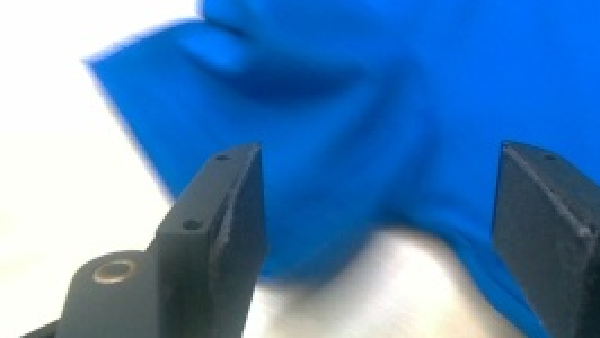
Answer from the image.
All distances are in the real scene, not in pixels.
[INFO] pixel (337, 321) ↔ pixel (156, 203) distance: 6 centimeters.
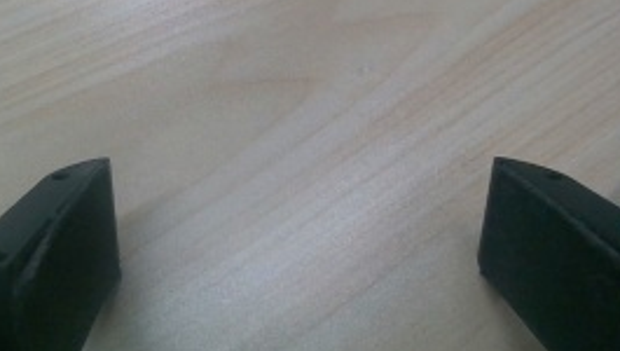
[INFO] pixel (501, 298) ↔ pixel (375, 143) distance: 4 centimeters.
